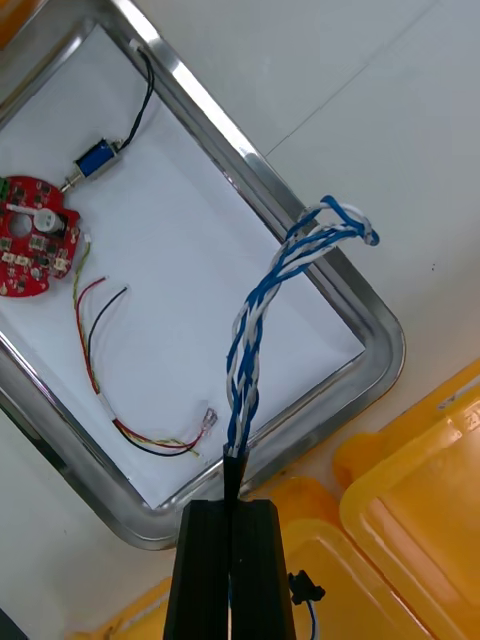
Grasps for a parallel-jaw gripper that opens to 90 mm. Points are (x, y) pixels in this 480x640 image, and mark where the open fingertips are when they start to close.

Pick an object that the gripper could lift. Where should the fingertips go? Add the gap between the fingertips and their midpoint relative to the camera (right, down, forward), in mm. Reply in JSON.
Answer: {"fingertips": [[73, 150], [101, 192]], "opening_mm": 36, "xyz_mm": [-105, -108, 286]}

